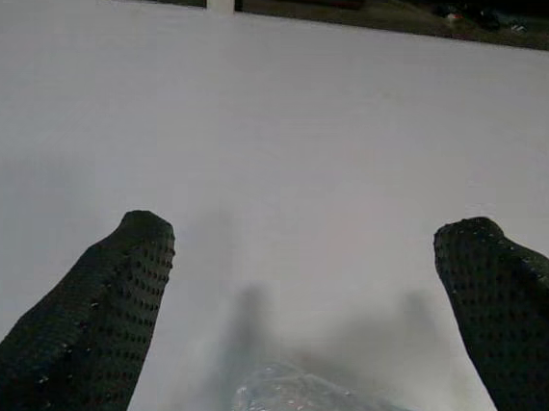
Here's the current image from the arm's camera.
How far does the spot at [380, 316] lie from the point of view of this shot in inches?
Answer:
roughly 7.5 inches
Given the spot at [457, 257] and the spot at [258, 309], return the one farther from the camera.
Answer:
the spot at [258, 309]
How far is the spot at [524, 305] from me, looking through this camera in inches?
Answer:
roughly 2.7 inches
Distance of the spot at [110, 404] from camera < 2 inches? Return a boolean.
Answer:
false
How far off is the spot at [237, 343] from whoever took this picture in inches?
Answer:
roughly 6.9 inches
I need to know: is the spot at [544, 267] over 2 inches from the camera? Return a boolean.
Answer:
true
